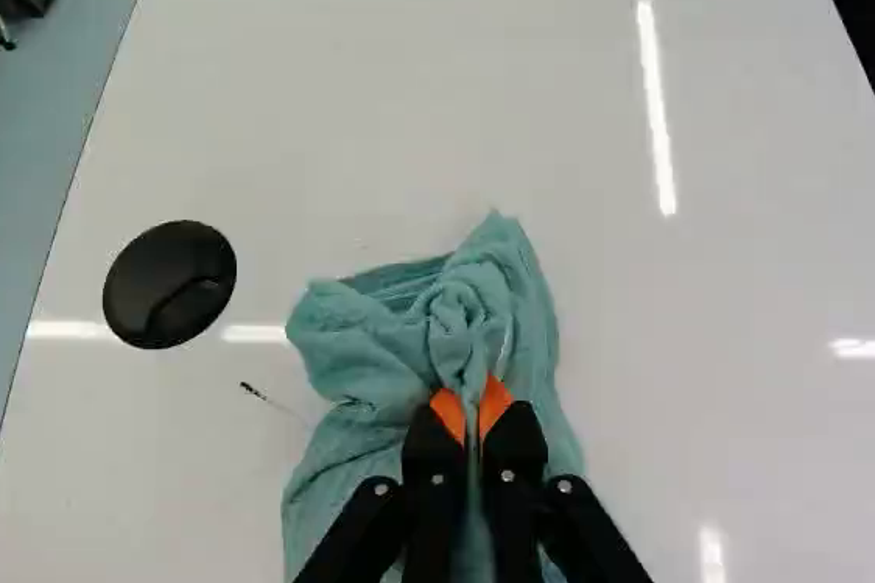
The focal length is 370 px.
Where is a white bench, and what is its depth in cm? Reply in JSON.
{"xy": [347, 95], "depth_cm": 27.4}
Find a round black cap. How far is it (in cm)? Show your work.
Pixel: (168, 284)
Edge pixels: (110, 328), (227, 241)
Apparent span = sqrt((227 - 110)^2 + (328 - 241)^2) = 146 px
Actual span: about 9.1 cm
Depth = focal length * actual span / apparent span = 370 * 9.1 / 146 = 23.1 cm
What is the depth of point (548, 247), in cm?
23.8
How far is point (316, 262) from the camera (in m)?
0.24
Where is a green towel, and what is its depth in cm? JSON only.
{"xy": [502, 306], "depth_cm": 17.7}
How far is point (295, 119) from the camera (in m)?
0.27
